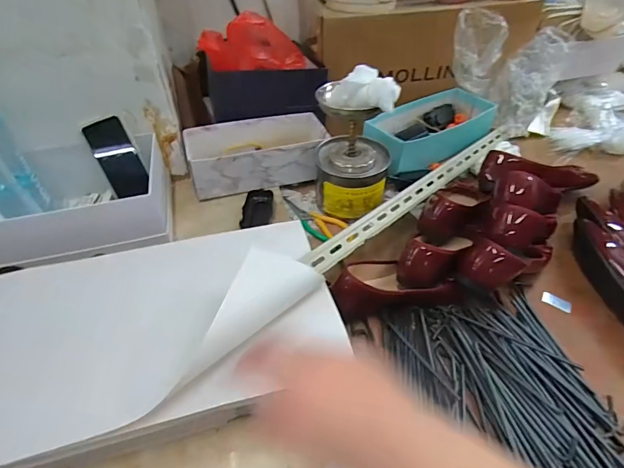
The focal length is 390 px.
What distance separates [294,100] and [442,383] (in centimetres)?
68.6

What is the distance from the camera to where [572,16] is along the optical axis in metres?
0.896

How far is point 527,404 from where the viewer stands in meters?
0.482

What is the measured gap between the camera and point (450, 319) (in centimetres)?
56.9

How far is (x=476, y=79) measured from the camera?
2.772 feet

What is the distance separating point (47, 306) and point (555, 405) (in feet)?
2.272

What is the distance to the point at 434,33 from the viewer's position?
93.6 cm

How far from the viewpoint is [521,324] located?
1.931 feet

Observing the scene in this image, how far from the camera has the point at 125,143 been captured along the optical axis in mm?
712

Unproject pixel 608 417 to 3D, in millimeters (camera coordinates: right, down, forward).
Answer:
(362, 224, 486)

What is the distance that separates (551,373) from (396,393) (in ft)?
0.705

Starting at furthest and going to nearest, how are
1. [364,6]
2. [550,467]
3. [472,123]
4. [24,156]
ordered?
[472,123], [364,6], [24,156], [550,467]

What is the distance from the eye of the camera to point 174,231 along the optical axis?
0.690 meters

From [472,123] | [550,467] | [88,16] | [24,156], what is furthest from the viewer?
[472,123]

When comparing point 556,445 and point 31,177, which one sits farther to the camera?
point 31,177

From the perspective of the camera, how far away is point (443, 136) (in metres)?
0.828

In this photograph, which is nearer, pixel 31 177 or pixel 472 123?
pixel 31 177

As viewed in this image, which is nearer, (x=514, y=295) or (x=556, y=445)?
(x=556, y=445)

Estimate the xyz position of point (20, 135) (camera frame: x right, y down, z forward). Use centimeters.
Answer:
(-47.5, -16.1, 62.0)

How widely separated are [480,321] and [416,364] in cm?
12.6

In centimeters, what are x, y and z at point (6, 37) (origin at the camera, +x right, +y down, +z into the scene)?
(-42.4, -27.4, 52.6)

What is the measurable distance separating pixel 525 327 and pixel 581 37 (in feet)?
2.359

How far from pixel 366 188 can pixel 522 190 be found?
0.813 ft
